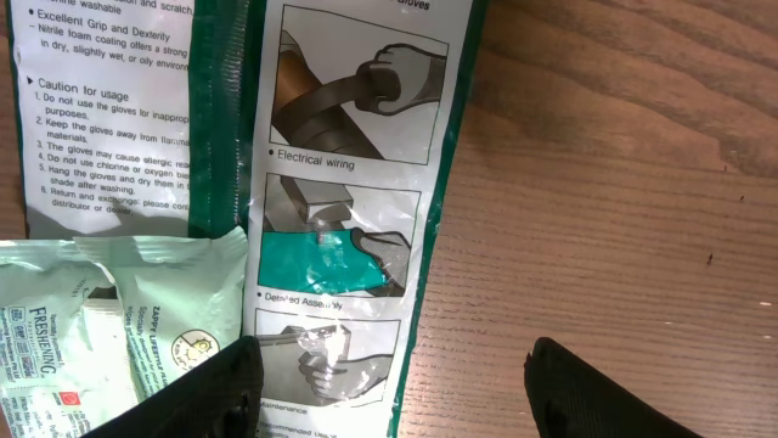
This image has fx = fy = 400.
How big is the gap between the gripper tips and the packet seen at (x=66, y=381)? No need to be exact.
10 centimeters
